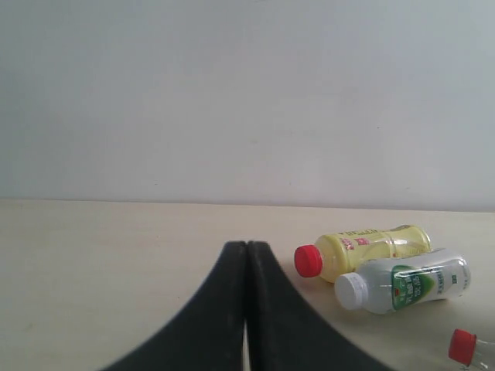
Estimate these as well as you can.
From the camera's view, the green label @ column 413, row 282 is located, with respect to the hand, on the right.
In this picture, the green label is positioned, with respect to the red cap @ column 308, row 262, to the right.
Best lateral move for the gripper to clear the white bottle @ column 384, row 285: left.
Relative to the gripper, the yellow bottle @ column 336, row 254 is on the right.
